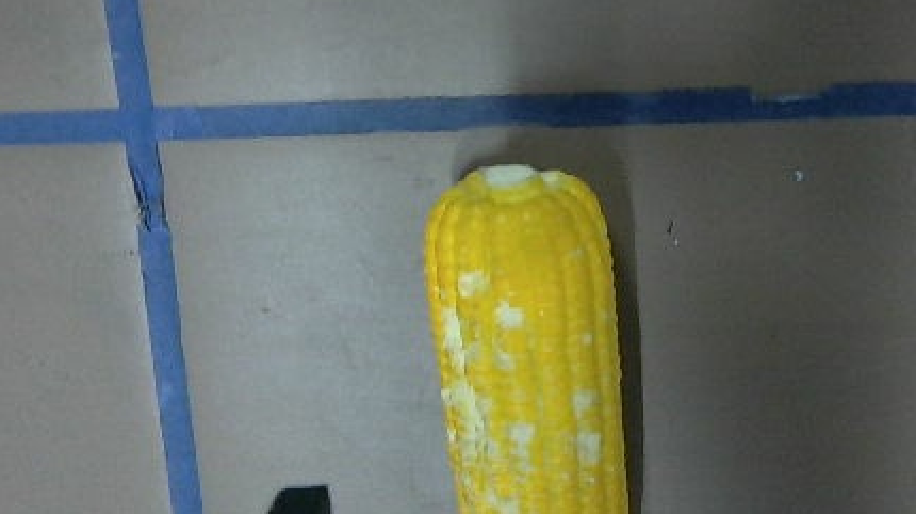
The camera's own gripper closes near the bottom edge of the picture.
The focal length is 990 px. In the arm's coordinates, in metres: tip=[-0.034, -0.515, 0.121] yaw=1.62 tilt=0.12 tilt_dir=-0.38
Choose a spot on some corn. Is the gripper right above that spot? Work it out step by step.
Corn: at (516, 244)
Where the gripper would land: (614, 289)
Offset right in the picture ≈ -0.024 m
Offset up in the picture ≈ 0.016 m
Picture right, in the arm's axes = (cos(yaw), sin(yaw)) = (cos(1.62), sin(1.62)) = (-0.049, 0.999)
Picture up, in the arm's axes = (-sin(yaw), cos(yaw)) = (-0.999, -0.049)
Move = offset right × picture right + offset up × picture up = -0.024 × (-0.049, 0.999) + 0.016 × (-0.999, -0.049) = (-0.015, -0.025) m
Target = tip + move = (-0.034, -0.515) + (-0.015, -0.025) = (-0.049, -0.540) m
Length of the move = √((-0.015)² + (-0.025)²) = 0.029 m
Lined up (within 0.02 m)? 0.029 ≥ 0.02, so no
